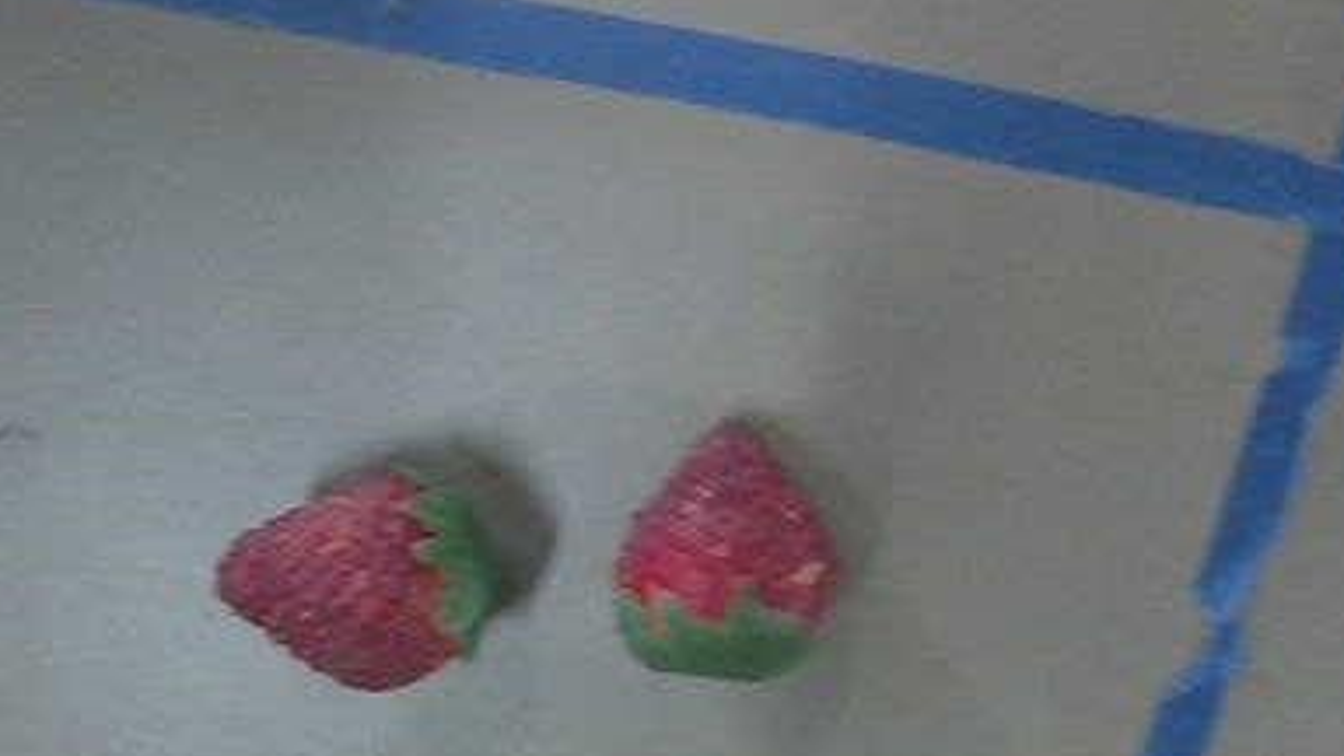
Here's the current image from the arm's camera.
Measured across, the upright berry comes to 1.1in.
